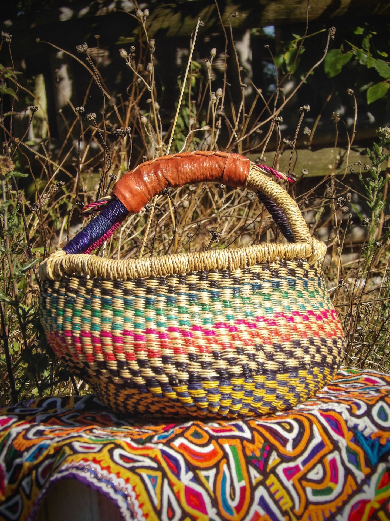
Taking depth into account, pixel (207, 381) and the woven basket located at (195, 308) are 66 mm apart.
In this image, the depth of pixel (241, 267) is roughly 564 mm.
From where the picture was taken, the orange leather wrap located at (180, 175) is about 628 mm away.
The depth of the woven basket located at (195, 308) is 554 mm.
The depth of pixel (207, 381) is 547 mm.
